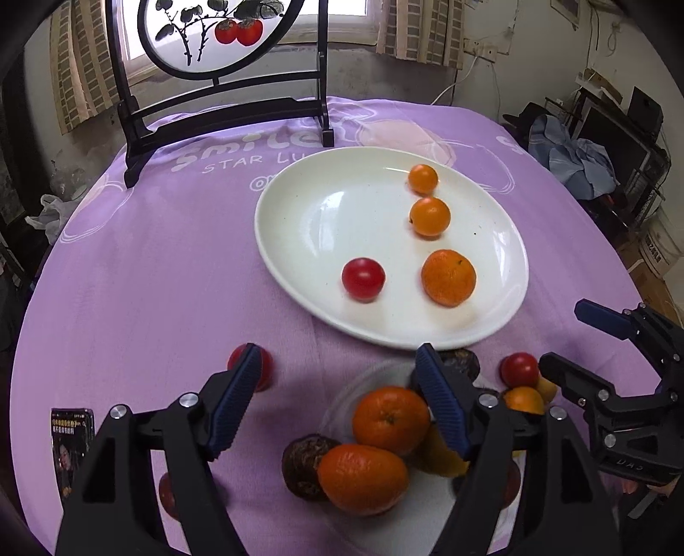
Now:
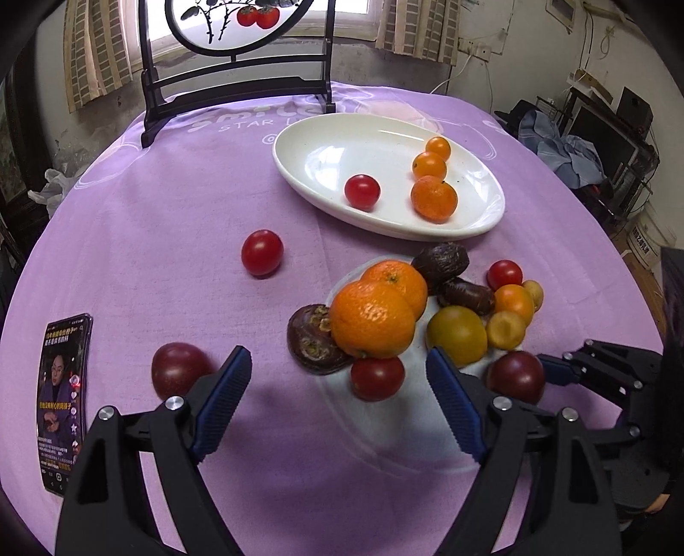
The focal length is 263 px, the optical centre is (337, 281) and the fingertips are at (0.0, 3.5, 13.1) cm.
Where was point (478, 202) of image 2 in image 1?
[498, 273]
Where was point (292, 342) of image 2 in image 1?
[288, 477]
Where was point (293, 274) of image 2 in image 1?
[286, 387]
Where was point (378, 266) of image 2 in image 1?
[375, 398]
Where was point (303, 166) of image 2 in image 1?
[294, 230]
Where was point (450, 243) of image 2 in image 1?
[463, 355]
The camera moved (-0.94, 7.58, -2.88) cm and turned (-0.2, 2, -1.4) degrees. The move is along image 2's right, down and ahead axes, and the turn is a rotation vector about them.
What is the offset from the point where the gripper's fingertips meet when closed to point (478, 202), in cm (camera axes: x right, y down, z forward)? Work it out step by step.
In image 1: (498, 273)
Lens distortion: too large to triangulate
Estimated depth ≈ 25.5 cm
Right of the camera ≈ 15.7 cm
Down from the camera ≈ -8.9 cm
From the fingertips = (right, down, depth) - fingertips = (15.7, -8.9, 25.5) - (0.0, 3.5, 13.1) = (15.7, -12.4, 12.4) cm
Between the fingers? no
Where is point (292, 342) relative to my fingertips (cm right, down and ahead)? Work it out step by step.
In image 1: (288, 477)
Lens distortion: too large to triangulate
Estimated depth ≈ 14.0 cm
Right of the camera = (x - centre x) · depth / focal length = (292 - 337) · 14.0 / 263 = -2.4 cm
Down from the camera = (y - centre y) · depth / focal length = (342 - 281) · 14.0 / 263 = 3.2 cm
From the fingertips = (right, down, depth) - fingertips = (-2.4, 3.2, 14.0) - (0.0, 3.5, 13.1) = (-2.4, -0.3, 0.9) cm
Between the fingers? maybe
